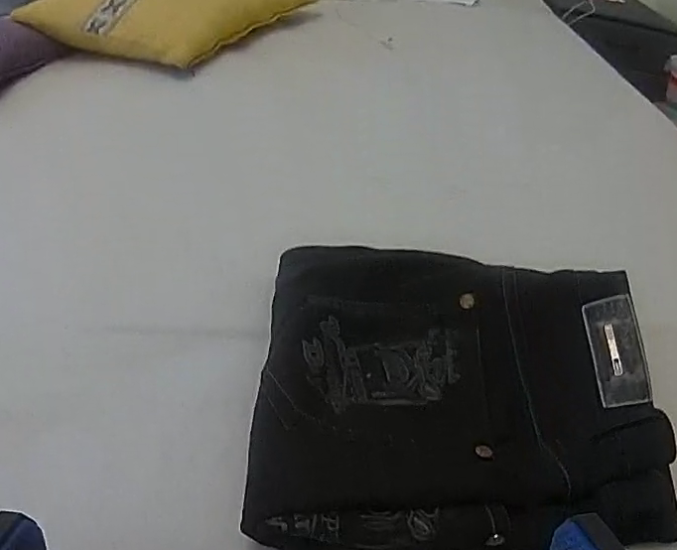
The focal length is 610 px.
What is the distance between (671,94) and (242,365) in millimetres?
2029

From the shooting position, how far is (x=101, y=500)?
429 millimetres

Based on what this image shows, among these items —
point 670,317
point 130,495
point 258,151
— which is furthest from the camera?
point 258,151

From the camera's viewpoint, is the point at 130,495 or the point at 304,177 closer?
the point at 130,495

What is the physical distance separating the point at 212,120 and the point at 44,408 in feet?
1.907

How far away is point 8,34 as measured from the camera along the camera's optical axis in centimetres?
105.2

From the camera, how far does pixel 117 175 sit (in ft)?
2.678

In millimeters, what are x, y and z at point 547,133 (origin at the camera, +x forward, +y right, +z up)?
(967, 341, 238)

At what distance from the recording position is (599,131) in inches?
39.10

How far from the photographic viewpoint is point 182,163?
0.842 meters

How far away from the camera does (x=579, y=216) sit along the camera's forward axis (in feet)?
2.526

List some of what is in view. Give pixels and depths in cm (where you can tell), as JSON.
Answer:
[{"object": "grey-sheeted bed", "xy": [18, 321], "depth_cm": 58.8}, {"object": "folded black denim pants", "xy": [460, 405]}]

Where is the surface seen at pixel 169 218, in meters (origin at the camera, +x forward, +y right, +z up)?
(0.733, -0.203, 0.071)

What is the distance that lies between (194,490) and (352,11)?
134.7 cm

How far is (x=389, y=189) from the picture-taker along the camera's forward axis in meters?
0.800

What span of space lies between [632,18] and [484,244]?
5.978 ft

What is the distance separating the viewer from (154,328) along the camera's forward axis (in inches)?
23.14

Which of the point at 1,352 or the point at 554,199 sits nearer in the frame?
the point at 1,352
